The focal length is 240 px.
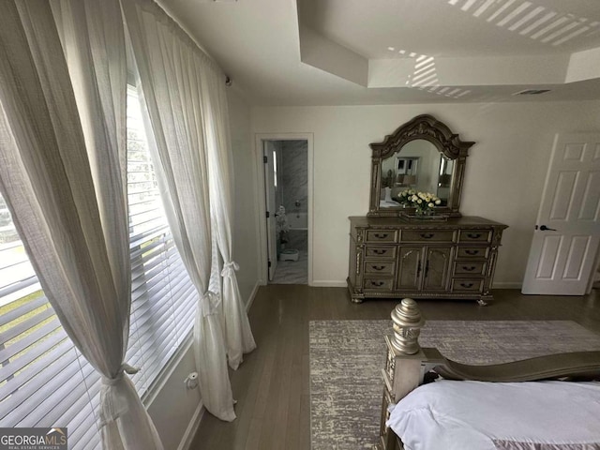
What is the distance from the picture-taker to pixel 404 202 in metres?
3.13

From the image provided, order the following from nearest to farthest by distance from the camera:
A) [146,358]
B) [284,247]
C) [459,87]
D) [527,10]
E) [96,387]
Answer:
[96,387]
[146,358]
[527,10]
[459,87]
[284,247]

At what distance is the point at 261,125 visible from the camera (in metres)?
3.17

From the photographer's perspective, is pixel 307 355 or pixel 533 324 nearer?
pixel 307 355

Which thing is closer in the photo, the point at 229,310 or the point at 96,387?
the point at 96,387

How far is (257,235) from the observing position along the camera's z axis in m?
3.41

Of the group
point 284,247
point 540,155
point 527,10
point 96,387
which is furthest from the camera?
point 284,247

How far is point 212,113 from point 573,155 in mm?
4058

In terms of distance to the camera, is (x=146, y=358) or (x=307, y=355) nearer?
(x=146, y=358)

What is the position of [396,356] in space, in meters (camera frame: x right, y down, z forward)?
(0.43, 0.59, 1.09)

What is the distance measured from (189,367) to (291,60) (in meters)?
2.20

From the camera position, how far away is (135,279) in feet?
3.87

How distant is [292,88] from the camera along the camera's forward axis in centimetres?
241

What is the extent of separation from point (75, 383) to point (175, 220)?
72 cm

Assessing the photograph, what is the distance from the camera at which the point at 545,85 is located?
233cm

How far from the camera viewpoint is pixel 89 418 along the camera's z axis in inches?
35.4

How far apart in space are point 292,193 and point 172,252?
4.04 meters

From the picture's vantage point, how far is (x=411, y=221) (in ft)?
9.81

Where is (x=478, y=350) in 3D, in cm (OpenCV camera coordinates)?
(167, 117, 228)

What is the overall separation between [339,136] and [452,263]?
209 centimetres

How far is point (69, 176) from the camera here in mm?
677

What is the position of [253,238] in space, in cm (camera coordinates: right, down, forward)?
(-62, 18, 328)

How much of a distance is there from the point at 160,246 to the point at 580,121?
15.6 ft
